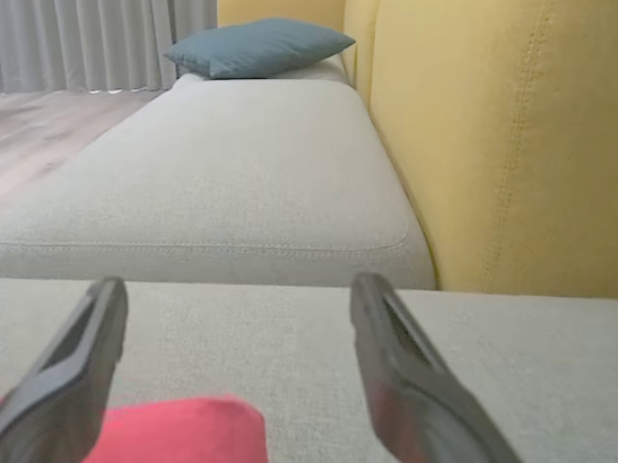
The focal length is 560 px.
What's the range from the camera to pixel 50,115 in m?
=> Somewhere near 2.94 m.
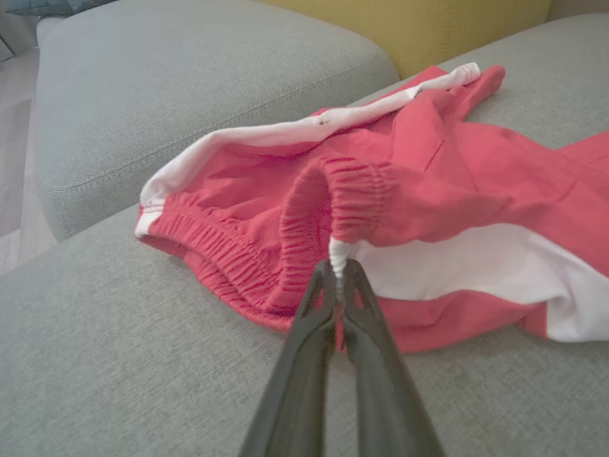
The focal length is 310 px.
What's the range from the camera to pixel 291,358 in m?
=> Somewhere near 0.07 m.
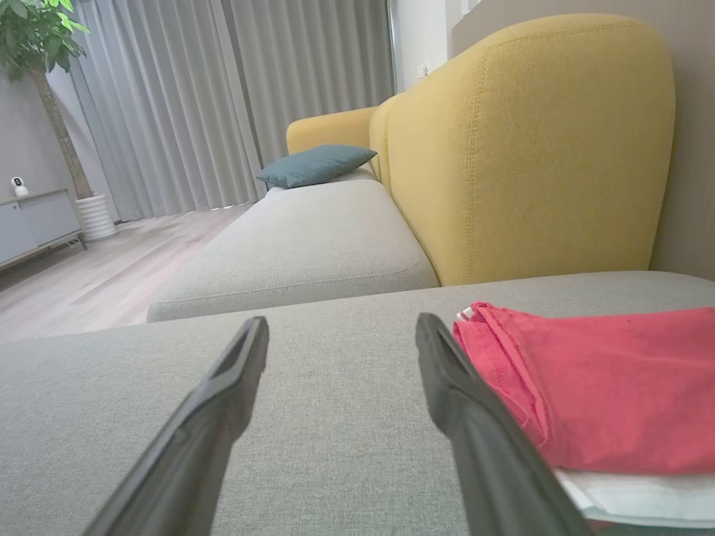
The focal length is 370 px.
What's the range from the camera to pixel 421,48 in m?
=> Somewhere near 2.22 m.
